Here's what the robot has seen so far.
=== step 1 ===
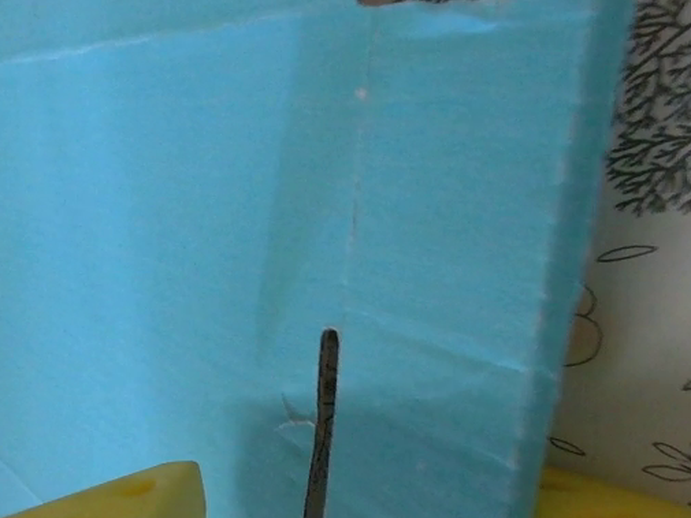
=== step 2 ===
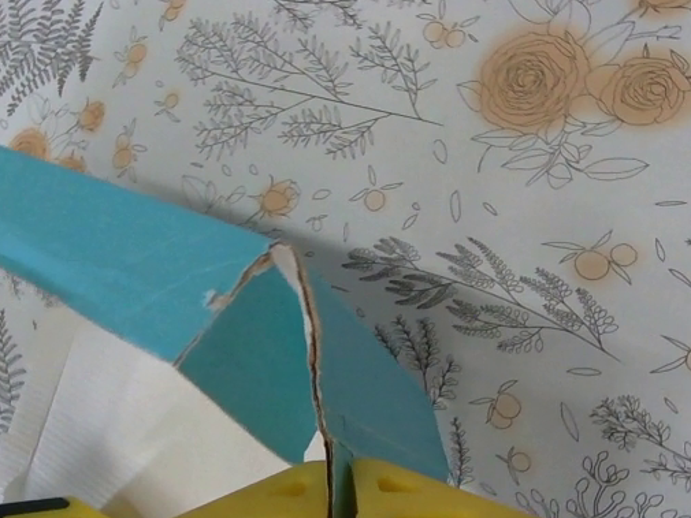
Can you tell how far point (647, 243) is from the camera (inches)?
Estimated at 7.5 inches.
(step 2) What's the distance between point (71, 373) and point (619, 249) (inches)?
Around 10.6 inches, point to point.
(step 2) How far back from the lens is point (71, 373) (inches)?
It's 11.1 inches away.
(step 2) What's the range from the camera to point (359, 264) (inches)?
9.1 inches from the camera.
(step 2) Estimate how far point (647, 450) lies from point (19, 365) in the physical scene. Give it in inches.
Close to 12.4 inches.
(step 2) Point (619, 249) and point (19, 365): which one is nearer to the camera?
Point (619, 249), it seems.
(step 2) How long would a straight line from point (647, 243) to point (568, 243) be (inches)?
Estimated: 1.0 inches.
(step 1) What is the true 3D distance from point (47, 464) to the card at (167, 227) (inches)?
~4.2 inches
